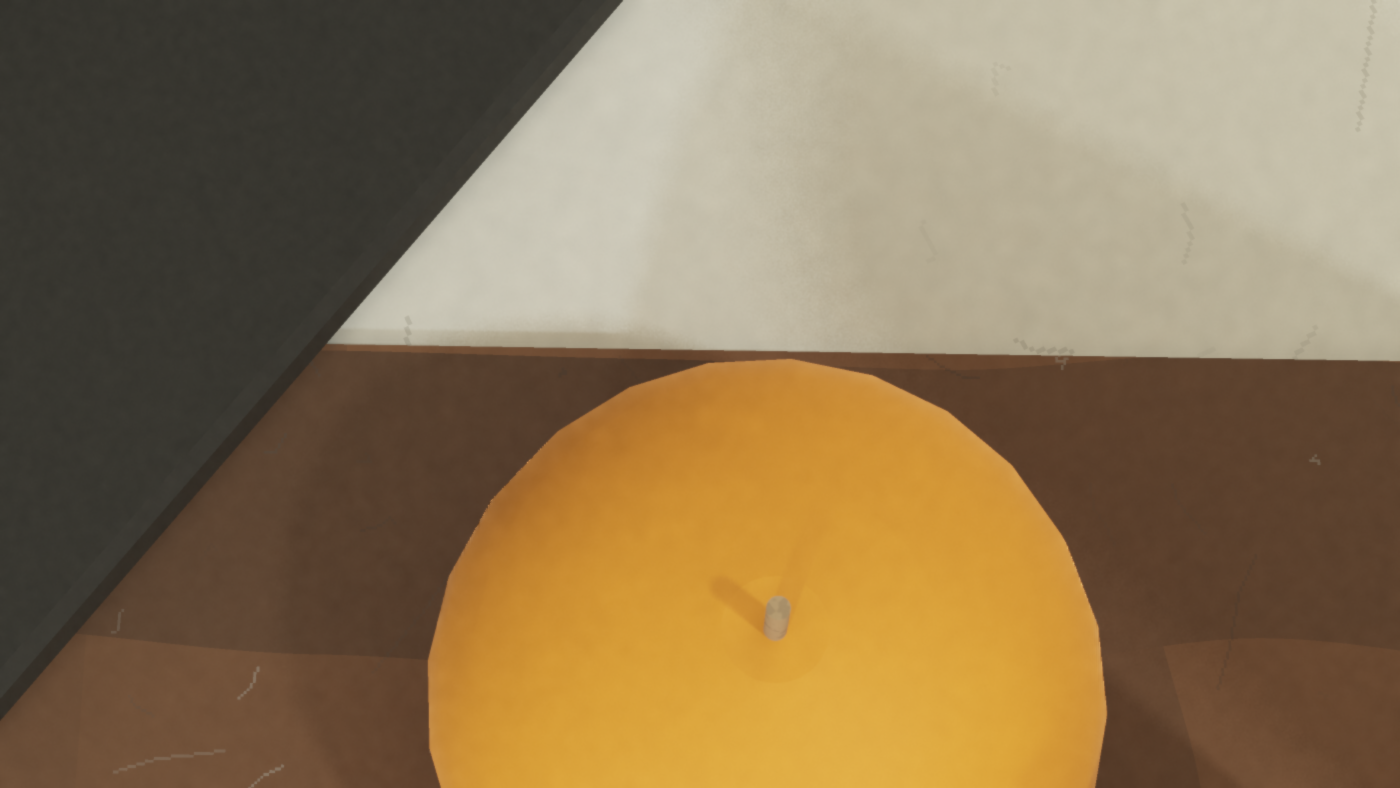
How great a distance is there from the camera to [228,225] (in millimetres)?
343

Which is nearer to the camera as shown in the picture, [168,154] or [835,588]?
[835,588]

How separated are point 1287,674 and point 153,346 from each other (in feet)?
0.524

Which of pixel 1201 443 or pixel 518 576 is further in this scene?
pixel 1201 443

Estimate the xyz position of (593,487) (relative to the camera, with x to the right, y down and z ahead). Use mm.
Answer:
(-12, 10, 274)

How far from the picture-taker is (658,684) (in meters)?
0.261

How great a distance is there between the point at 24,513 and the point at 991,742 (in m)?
0.139

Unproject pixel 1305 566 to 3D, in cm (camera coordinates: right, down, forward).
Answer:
(8.3, 2.4, 33.9)

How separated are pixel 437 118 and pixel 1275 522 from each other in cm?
12.9

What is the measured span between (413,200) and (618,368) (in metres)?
0.037

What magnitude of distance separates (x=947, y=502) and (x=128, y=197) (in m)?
0.134

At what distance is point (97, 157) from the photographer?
34.6 centimetres

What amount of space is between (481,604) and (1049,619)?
2.48 inches

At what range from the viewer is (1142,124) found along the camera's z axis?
360 millimetres

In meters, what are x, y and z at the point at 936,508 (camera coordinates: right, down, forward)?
(0.026, 0.012, 0.271)

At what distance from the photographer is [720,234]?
0.355 m

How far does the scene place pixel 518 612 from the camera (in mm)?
271

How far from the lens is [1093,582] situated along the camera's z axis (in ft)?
1.110

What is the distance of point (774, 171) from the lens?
35.8cm

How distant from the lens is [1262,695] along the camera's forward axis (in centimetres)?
33.4

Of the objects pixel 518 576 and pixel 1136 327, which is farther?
pixel 1136 327
